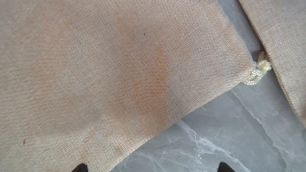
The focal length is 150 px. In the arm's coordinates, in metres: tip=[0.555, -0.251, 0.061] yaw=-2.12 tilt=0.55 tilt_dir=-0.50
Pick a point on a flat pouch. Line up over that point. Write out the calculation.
Flat pouch: pixel (86, 59)
Spot straight below the gripper: (154, 149)
Offset right in the image: about -0.061 m
Offset up in the image: about 0.077 m
Image right, in the arm's axes = (cos(yaw), sin(yaw)) = (cos(-2.12), sin(-2.12)) = (-0.522, -0.853)
Image up, in the arm's axes = (-sin(yaw), cos(yaw)) = (0.853, -0.522)
Move = offset right * image right + offset up * image up = -0.061 * (-0.522, -0.853) + 0.077 * (0.853, -0.522) = (0.098, 0.012) m
New position = tip + move = (0.555, -0.251) + (0.098, 0.012) = (0.653, -0.239) m
Length of the move = sqrt(0.098^2 + 0.012^2) = 0.099 m
Lined up before the move (within 0.02 m)? 0.099 >= 0.02, so no
